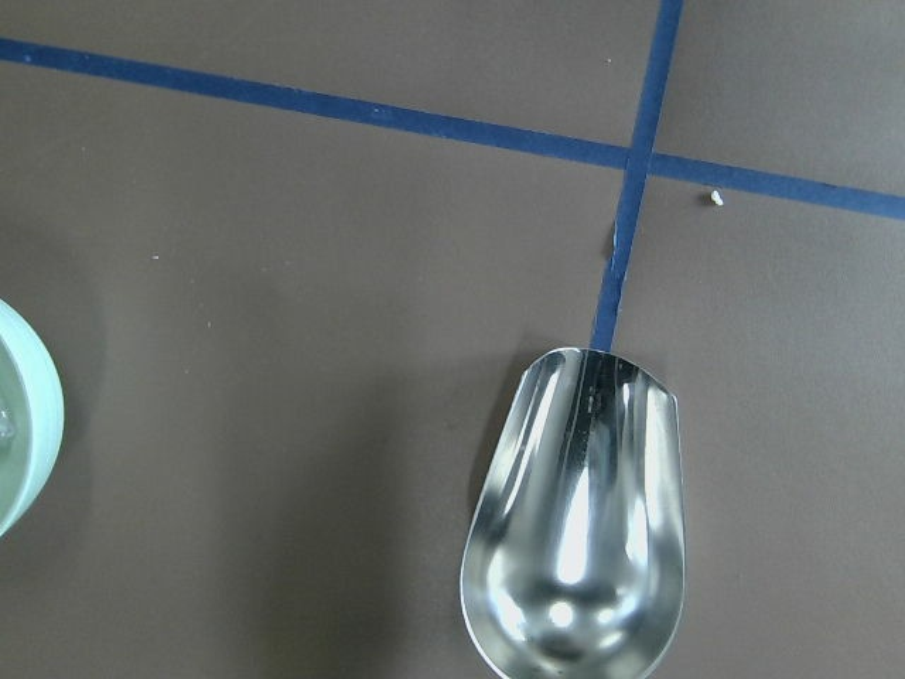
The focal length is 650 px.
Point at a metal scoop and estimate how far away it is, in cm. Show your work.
Position in the image: (573, 580)
Endpoints: (475, 513), (682, 513)
Span in the image = 682 - 475 = 207 px
Real span ≈ 9.5 cm
Distance from the camera = focal length × real span / span in the image = 650 × 9.5 / 207 = 29.8 cm
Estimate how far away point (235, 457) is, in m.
0.319
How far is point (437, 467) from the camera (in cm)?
31.8
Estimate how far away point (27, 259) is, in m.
0.313
